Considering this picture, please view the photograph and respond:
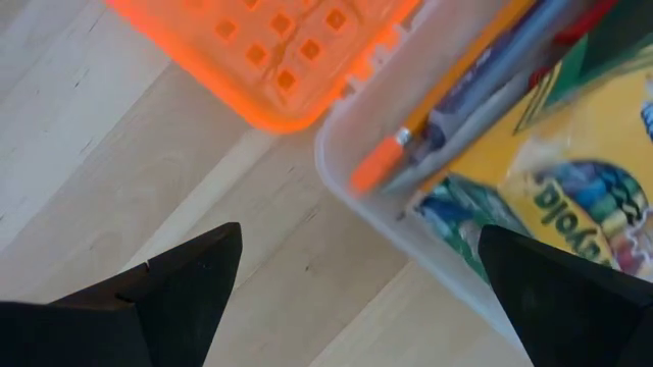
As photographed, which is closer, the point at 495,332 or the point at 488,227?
the point at 488,227

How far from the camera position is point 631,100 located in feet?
0.306

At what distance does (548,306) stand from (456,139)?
0.065 m

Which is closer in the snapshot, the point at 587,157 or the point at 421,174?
the point at 587,157

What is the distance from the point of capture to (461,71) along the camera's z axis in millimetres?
131

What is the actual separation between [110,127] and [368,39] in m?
0.124

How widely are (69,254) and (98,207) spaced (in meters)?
0.026

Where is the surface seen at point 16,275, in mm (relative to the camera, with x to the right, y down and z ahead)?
(-148, 42, 155)

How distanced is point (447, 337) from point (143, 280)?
132 millimetres

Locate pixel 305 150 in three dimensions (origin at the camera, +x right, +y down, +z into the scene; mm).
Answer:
(-11, -16, 149)

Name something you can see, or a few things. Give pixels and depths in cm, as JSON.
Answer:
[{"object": "crayon box", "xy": [571, 174], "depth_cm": 9.8}, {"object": "orange pencil", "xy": [440, 89], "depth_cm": 13.5}, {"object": "purple pen", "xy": [501, 75], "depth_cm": 12.2}]

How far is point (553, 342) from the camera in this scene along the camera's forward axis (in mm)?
76

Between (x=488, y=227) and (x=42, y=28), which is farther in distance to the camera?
(x=42, y=28)

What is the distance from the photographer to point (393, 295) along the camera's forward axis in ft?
0.488

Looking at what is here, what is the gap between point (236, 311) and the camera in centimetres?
15.2

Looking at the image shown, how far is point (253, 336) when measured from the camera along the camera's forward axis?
15.2 centimetres

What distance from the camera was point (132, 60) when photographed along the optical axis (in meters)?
0.150

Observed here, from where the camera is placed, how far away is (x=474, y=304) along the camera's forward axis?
0.145 metres
